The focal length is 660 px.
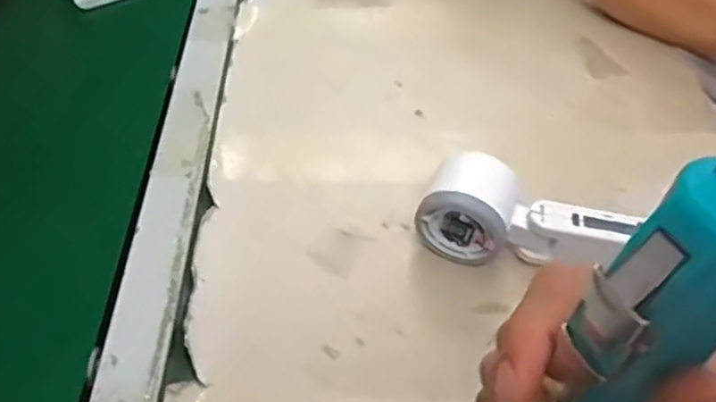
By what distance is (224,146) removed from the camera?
1.672 ft

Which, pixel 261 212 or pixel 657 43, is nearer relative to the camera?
pixel 261 212

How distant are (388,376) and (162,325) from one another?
144mm

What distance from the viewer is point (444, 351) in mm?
417

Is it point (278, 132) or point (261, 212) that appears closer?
point (261, 212)

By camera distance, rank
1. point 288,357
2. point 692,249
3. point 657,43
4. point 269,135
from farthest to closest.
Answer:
1. point 657,43
2. point 269,135
3. point 288,357
4. point 692,249

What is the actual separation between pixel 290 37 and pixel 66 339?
1.171 feet

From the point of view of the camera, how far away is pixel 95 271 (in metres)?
0.665

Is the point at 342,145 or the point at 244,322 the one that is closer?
the point at 244,322

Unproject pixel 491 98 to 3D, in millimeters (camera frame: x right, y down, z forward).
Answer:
(112, -87, 571)

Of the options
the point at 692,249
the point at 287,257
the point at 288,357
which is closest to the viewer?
the point at 692,249

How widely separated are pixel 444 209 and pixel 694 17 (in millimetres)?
312

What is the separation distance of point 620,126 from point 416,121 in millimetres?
160

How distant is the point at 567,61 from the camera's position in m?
0.601

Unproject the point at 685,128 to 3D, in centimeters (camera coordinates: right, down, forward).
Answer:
(25.4, -5.8, 54.5)

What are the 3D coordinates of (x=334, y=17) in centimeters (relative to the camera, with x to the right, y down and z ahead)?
(-2.3, -17.9, 64.0)

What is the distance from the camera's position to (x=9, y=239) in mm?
626

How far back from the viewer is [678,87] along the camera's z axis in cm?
59.1

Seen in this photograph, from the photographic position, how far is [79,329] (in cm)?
62.5

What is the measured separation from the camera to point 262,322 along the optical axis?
0.418 metres

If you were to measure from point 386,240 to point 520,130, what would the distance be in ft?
0.509

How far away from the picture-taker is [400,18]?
24.73 inches

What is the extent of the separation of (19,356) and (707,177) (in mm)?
580
